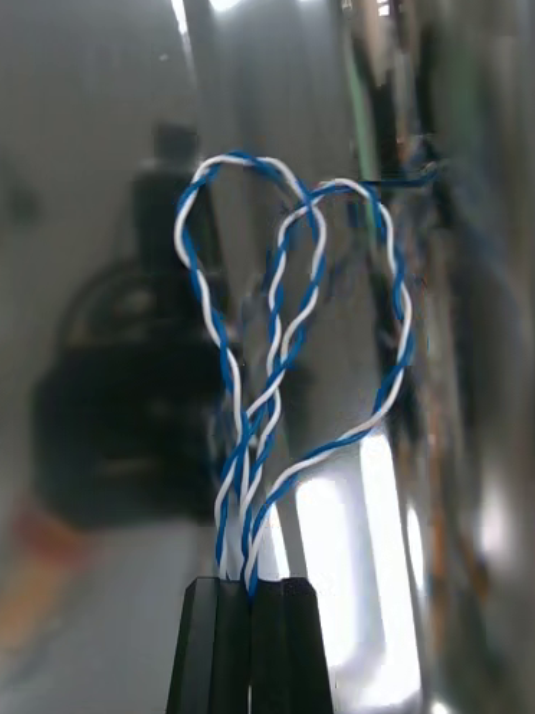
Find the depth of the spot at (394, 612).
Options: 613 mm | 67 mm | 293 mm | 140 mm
140 mm
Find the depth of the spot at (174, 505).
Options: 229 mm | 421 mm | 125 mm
125 mm
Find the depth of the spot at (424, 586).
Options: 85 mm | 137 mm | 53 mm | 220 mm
137 mm
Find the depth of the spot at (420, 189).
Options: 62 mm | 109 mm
109 mm
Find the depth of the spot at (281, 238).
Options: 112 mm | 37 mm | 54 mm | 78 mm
112 mm
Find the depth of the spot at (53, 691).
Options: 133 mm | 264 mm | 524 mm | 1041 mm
133 mm
